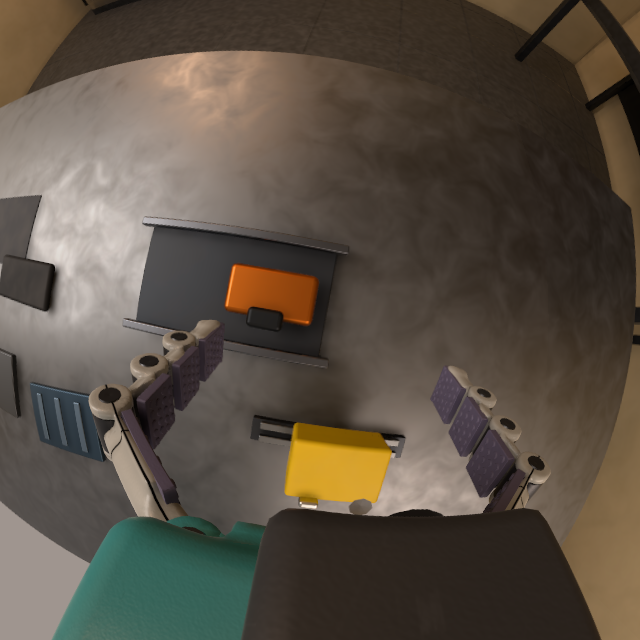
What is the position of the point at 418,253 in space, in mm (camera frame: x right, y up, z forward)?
(115, 78, 322)

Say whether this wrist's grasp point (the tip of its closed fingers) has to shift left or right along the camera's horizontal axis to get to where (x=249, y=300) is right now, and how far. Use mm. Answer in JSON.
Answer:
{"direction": "left", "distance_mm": 75}

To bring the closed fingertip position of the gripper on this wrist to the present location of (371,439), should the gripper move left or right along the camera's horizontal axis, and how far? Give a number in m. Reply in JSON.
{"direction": "right", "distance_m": 0.042}

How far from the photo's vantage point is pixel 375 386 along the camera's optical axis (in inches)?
12.68

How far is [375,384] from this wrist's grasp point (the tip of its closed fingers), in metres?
0.190

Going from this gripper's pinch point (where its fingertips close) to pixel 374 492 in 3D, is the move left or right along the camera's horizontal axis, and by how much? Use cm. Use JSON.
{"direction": "right", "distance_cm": 4.4}

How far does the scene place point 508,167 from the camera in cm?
32.9

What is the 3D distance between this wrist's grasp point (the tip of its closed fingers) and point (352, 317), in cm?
17.5

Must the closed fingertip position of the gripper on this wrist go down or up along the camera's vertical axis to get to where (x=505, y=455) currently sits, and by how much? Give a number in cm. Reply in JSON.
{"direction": "down", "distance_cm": 2.5}

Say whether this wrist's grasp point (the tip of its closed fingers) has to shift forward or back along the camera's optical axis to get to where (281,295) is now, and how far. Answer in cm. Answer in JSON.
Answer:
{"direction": "forward", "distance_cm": 13.1}

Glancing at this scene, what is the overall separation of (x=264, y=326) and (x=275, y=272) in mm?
54

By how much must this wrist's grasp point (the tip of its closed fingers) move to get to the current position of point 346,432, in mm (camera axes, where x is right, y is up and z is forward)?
(19, -86, 119)

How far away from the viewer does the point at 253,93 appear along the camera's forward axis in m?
0.304

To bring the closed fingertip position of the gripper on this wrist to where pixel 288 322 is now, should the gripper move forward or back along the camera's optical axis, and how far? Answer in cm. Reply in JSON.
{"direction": "forward", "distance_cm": 13.6}

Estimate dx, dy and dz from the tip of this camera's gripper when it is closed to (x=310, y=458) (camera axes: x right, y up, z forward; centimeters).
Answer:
(-1.5, -9.7, 8.4)

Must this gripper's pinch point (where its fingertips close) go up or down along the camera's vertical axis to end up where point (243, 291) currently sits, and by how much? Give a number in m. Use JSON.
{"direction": "up", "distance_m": 0.051}

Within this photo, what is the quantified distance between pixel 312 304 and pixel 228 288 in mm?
85

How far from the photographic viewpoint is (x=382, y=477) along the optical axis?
0.237 m

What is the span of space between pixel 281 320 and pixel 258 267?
0.191 ft

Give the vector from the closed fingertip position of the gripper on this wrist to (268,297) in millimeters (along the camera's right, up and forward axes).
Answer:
(-57, 45, 130)
